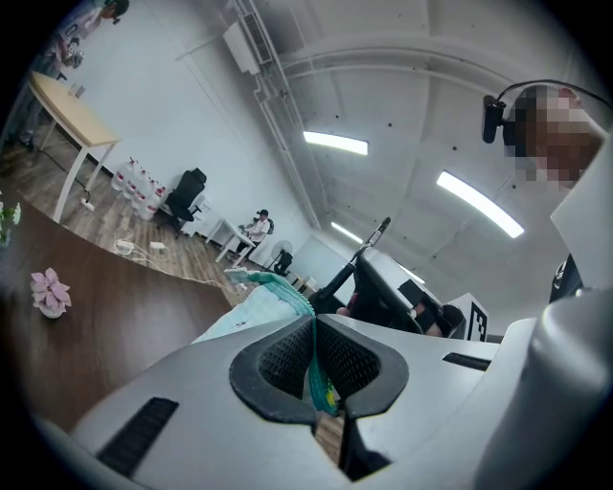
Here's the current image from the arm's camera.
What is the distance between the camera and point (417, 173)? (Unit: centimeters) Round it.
approx. 224 cm
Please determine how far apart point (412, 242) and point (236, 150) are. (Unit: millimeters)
approx. 5290 mm
